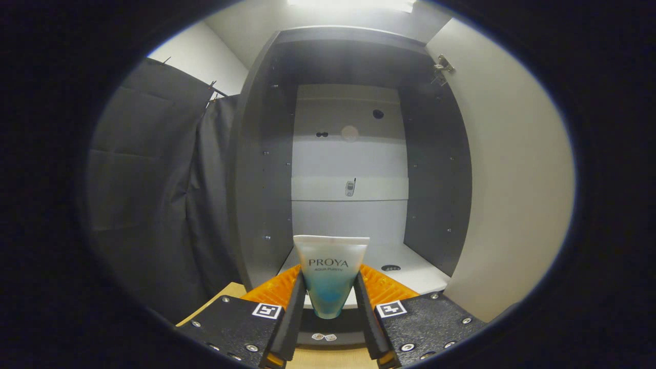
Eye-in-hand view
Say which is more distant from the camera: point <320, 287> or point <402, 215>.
point <402, 215>
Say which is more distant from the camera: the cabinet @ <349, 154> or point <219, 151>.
point <219, 151>
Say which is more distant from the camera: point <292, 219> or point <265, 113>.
point <292, 219>
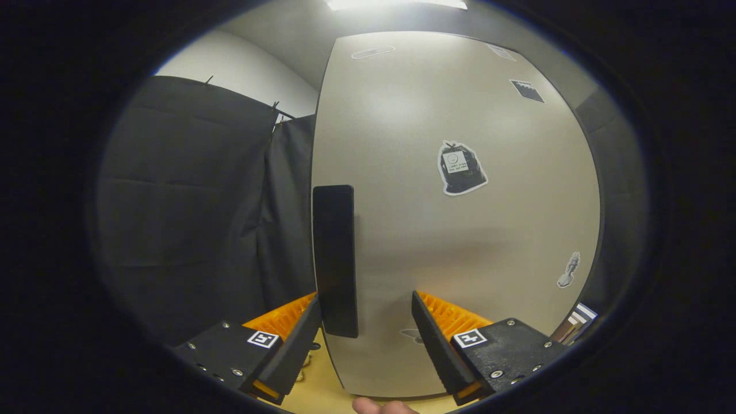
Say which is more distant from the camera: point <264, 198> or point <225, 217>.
point <264, 198>
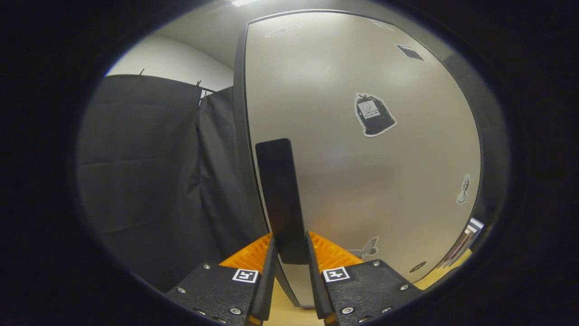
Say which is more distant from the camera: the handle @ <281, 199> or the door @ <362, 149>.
the door
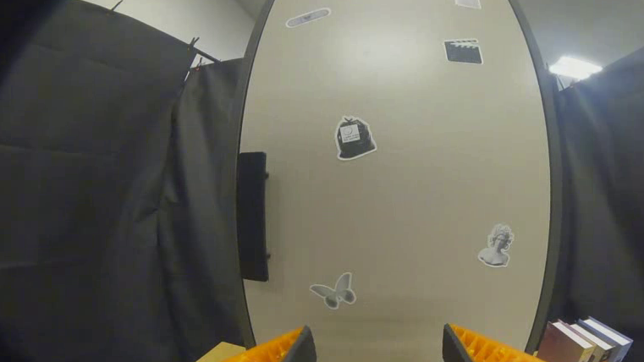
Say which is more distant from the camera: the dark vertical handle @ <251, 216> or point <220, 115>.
point <220, 115>
